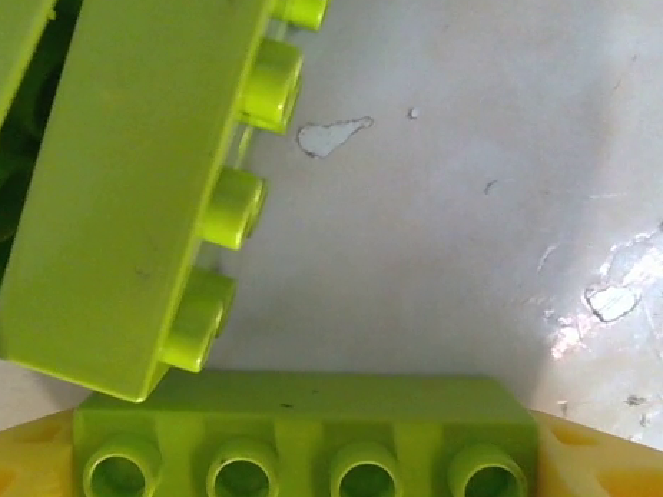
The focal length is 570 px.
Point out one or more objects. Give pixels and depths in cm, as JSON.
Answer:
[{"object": "lime green lego", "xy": [304, 461], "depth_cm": 7.6}]

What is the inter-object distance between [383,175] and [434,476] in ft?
0.15

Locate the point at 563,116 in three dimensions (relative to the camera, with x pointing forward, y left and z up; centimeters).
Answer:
(9.2, -3.7, 2.1)

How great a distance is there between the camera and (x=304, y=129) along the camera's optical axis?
0.297ft

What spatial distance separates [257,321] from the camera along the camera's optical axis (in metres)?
0.09

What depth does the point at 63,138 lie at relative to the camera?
59mm

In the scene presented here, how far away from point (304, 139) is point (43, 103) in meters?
0.04

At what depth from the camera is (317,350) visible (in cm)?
9.4

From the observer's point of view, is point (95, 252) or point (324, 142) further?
point (324, 142)

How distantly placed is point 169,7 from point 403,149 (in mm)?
45

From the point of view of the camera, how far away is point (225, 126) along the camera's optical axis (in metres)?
0.06

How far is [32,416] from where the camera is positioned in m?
0.09

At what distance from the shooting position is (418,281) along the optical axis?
94 mm

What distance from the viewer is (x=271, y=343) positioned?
0.09 metres

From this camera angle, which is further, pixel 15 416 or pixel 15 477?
pixel 15 416

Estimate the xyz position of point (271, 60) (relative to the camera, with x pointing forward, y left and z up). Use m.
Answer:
(0.062, 0.007, 0.021)

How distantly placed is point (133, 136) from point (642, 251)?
8.1 centimetres
